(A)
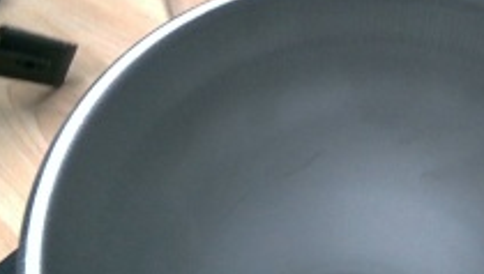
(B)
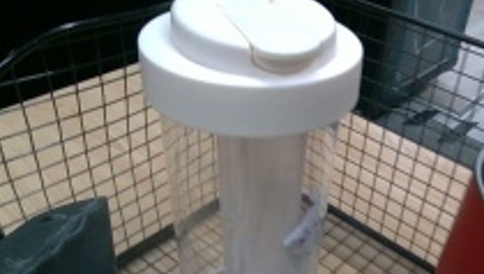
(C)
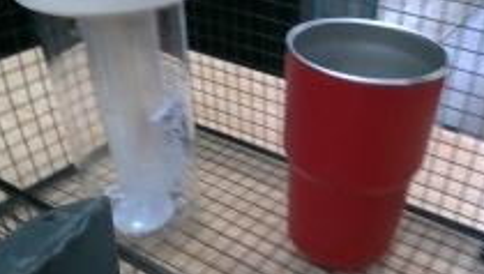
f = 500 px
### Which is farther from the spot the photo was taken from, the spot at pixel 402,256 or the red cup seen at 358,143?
the spot at pixel 402,256

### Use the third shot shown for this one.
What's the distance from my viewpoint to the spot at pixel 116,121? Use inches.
10.8in

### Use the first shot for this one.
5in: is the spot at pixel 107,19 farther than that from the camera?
yes

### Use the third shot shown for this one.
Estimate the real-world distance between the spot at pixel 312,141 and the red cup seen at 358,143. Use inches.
1.0in

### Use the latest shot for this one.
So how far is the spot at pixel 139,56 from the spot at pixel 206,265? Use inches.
5.2in

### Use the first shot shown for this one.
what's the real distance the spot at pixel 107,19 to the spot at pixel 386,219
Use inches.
9.8in

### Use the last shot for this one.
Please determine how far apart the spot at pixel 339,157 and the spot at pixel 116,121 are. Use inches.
4.6in

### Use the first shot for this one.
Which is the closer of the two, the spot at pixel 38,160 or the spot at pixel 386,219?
the spot at pixel 386,219

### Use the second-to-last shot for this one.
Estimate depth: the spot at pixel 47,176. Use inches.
16.5in

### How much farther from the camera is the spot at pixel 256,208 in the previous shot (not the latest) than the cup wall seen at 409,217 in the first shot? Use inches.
3.0in

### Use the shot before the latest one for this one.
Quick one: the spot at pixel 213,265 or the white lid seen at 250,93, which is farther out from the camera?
the spot at pixel 213,265

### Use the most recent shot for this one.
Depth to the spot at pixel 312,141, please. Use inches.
9.9in

